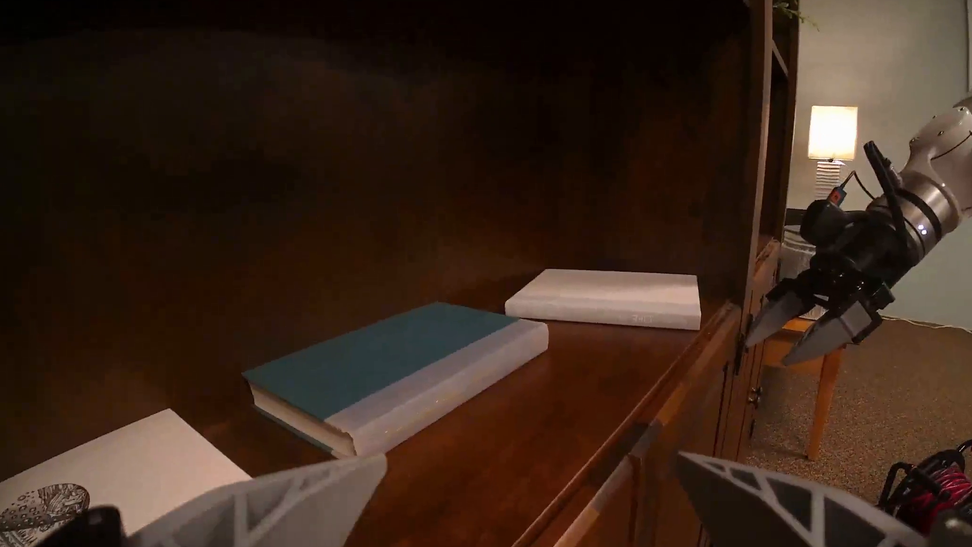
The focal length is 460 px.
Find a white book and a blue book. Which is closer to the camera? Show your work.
White book: pixel (648, 300), depth ~ 57.3 cm
Blue book: pixel (358, 391), depth ~ 34.5 cm
Compare the depths: 34.5 < 57.3
Answer: blue book
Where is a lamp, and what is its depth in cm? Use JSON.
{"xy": [833, 124], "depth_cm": 231.1}
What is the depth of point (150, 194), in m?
0.290
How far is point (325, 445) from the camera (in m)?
0.321
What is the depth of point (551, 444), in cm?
32.9
